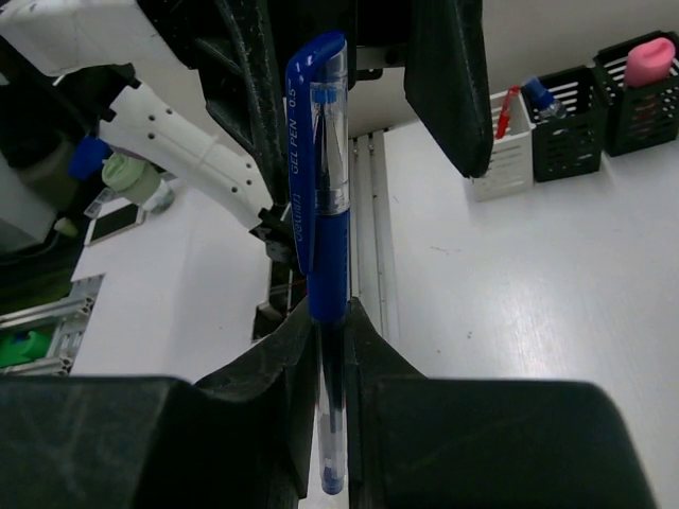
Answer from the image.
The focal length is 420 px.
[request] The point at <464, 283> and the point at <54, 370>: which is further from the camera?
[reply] The point at <54, 370>.
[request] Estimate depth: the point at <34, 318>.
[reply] 0.77 m.
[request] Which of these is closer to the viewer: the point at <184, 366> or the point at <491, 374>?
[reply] Should be the point at <491, 374>.
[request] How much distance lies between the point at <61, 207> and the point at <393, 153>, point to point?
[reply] My estimate is 2.64 m.
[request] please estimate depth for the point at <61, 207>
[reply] Close to 2.56 m.
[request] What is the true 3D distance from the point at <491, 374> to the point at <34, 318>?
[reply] 0.81 m or so.
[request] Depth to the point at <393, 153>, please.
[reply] Roughly 0.69 m from the viewpoint.
